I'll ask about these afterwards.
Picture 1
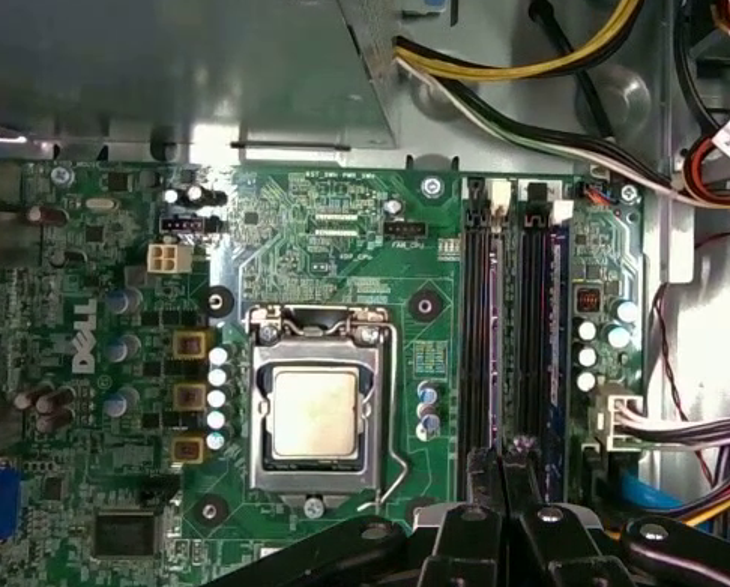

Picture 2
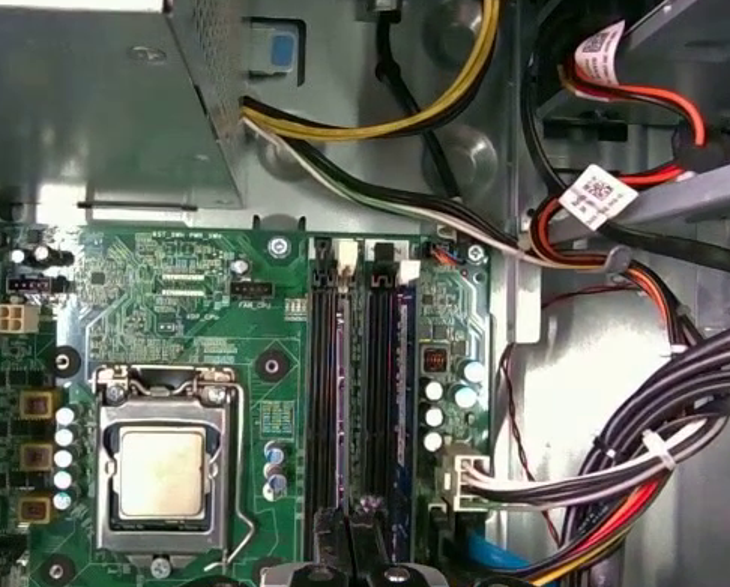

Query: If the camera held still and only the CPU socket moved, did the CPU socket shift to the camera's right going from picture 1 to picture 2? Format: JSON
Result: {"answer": "no"}
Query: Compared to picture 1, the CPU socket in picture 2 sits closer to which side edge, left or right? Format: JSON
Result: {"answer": "left"}
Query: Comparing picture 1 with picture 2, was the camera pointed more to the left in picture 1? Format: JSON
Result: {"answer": "yes"}
